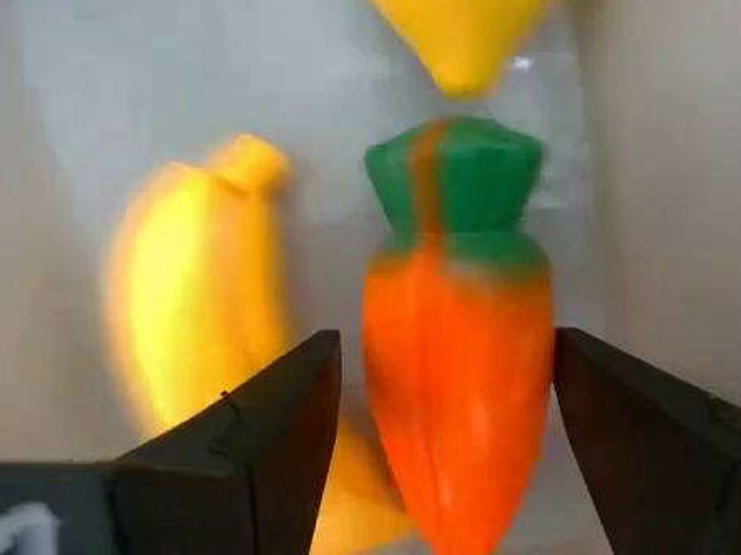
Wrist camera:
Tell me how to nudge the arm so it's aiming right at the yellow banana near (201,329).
46 mm to the left, 8 mm up.

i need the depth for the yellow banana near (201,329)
99 mm.

